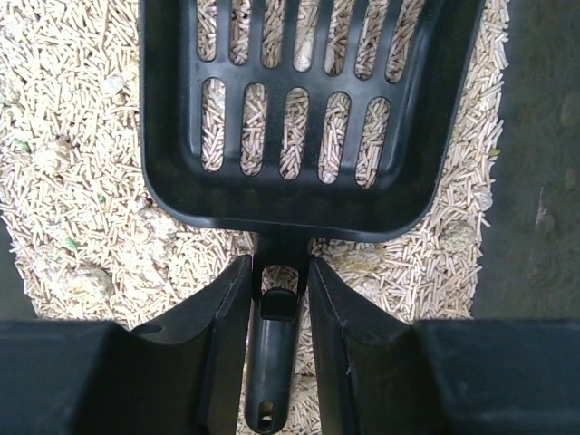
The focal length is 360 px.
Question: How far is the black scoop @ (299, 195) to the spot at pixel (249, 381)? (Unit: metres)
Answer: 0.085

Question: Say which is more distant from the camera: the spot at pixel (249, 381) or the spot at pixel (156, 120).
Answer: spot at pixel (249, 381)

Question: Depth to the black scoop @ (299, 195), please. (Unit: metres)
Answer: 0.143

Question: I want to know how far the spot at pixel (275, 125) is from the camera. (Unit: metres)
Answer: 0.140

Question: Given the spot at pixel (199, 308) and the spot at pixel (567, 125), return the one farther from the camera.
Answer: spot at pixel (567, 125)

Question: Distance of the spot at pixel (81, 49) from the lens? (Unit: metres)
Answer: 0.143

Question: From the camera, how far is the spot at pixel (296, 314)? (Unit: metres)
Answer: 0.145

